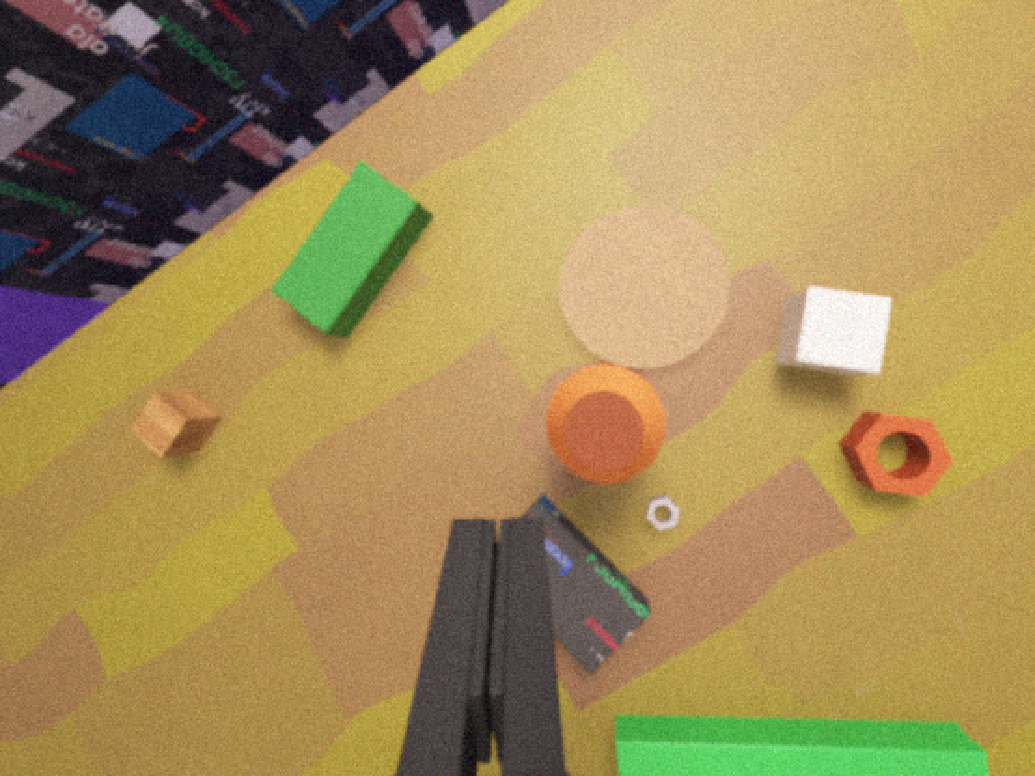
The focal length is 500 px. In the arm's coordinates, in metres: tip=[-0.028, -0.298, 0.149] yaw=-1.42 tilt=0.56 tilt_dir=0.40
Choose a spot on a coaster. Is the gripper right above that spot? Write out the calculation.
Coaster: pixel (644, 286)
Where the gripper would land: (566, 452)
Gap right in the picture ≈ 0.050 m
Gap up in the picture ≈ 0.098 m
Picture right, in the arm's axes = (cos(yaw), sin(yaw)) = (cos(-1.42), sin(-1.42)) = (0.150, -0.989)
Picture up, in the arm's axes = (-sin(yaw), cos(yaw)) = (0.989, 0.150)
Move = gap right × picture right + gap up × picture up = 0.050 × (0.150, -0.989) + 0.098 × (0.989, 0.150) = (0.104, -0.035) m
Target = tip + move = (-0.028, -0.298) + (0.104, -0.035) = (0.076, -0.333) m
Distance to move = √(0.104² + (-0.035)²) = 0.110 m
Lined up (within 0.02 m)? 0.110 ≥ 0.02, so no
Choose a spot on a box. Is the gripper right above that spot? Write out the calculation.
Box: pixel (586, 592)
Where the gripper would land: (566, 452)
Gap right in the picture ≈ 0.010 m
Gap up in the picture ≈ -0.072 m
Picture right, in the arm's axes = (cos(yaw), sin(yaw)) = (cos(-1.42), sin(-1.42)) = (0.150, -0.989)
Picture up, in the arm's axes = (-sin(yaw), cos(yaw)) = (0.989, 0.150)
Move = gap right × picture right + gap up × picture up = 0.010 × (0.150, -0.989) + (-0.072) × (0.989, 0.150) = (-0.070, -0.021) m
Target = tip + move = (-0.028, -0.298) + (-0.070, -0.021) = (-0.098, -0.319) m
Distance to move = √((-0.070)² + (-0.021)²) = 0.073 m
Lined up (within 0.02 m)? 0.073 ≥ 0.02, so no
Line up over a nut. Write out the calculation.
Nut: pixel (662, 521)
Where the gripper would land: (566, 452)
Gap right in the picture ≈ 0.055 m
Gap up in the picture ≈ -0.039 m
Picture right, in the arm's axes = (cos(yaw), sin(yaw)) = (cos(-1.42), sin(-1.42)) = (0.150, -0.989)
Picture up, in the arm's axes = (-sin(yaw), cos(yaw)) = (0.989, 0.150)
Move = gap right × picture right + gap up × picture up = 0.055 × (0.150, -0.989) + (-0.039) × (0.989, 0.150) = (-0.030, -0.060) m
Target = tip + move = (-0.028, -0.298) + (-0.030, -0.060) = (-0.058, -0.358) m
Distance to move = √((-0.030)² + (-0.060)²) = 0.067 m
Lined up already (within 0.02 m)? 0.067 ≥ 0.02, so no
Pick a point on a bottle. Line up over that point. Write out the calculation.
Bottle: pixel (605, 424)
Where the gripper would land: (566, 452)
Gap right in the picture ≈ 0.026 m
Gap up in the picture ≈ 0.026 m
Picture right, in the arm's axes = (cos(yaw), sin(yaw)) = (cos(-1.42), sin(-1.42)) = (0.150, -0.989)
Picture up, in the arm's axes = (-sin(yaw), cos(yaw)) = (0.989, 0.150)
Move = gap right × picture right + gap up × picture up = 0.026 × (0.150, -0.989) + 0.026 × (0.989, 0.150) = (0.030, -0.022) m
Target = tip + move = (-0.028, -0.298) + (0.030, -0.022) = (0.002, -0.320) m
Distance to move = √(0.030² + (-0.022)²) = 0.037 m
Lined up already (within 0.02 m)? 0.037 ≥ 0.02, so no
